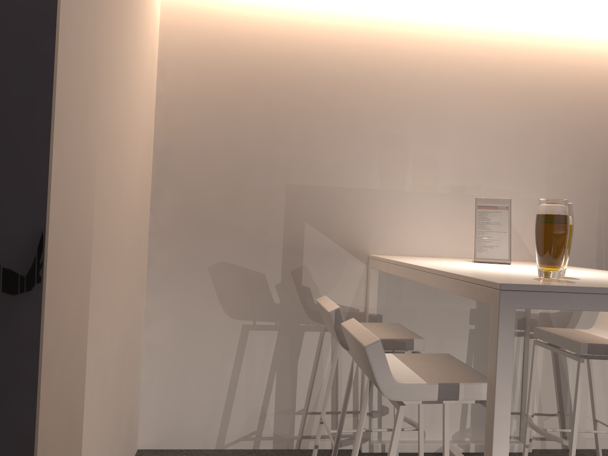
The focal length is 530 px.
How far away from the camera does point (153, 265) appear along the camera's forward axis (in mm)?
2807

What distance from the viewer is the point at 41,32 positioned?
1.31m

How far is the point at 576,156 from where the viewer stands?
10.2 feet

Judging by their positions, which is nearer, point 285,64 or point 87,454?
point 87,454

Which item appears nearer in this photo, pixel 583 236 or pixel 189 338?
pixel 189 338

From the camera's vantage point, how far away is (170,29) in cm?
282

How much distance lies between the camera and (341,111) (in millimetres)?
2927

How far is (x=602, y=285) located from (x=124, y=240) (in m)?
1.77

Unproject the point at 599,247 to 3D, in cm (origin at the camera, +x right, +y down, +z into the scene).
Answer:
(175, 11, 312)

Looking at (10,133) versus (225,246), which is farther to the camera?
(225,246)

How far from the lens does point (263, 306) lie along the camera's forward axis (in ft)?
9.44

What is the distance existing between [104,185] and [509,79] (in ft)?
7.69

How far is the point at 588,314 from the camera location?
3109mm

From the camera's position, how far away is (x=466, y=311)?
3.02 metres

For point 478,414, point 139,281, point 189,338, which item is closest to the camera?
point 139,281

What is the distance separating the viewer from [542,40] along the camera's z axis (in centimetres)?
307

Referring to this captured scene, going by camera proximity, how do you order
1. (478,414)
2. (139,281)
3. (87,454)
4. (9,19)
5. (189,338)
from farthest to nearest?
(478,414) > (189,338) > (139,281) > (87,454) > (9,19)

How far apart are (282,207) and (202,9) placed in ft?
3.76

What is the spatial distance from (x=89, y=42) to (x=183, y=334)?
1674mm

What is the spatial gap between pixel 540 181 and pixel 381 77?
111cm

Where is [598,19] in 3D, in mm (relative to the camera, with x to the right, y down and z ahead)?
(1742, -1233, 3111)

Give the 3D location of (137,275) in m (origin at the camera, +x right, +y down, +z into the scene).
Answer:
(-0.81, 0.23, 2.55)

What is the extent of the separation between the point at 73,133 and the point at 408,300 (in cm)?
205
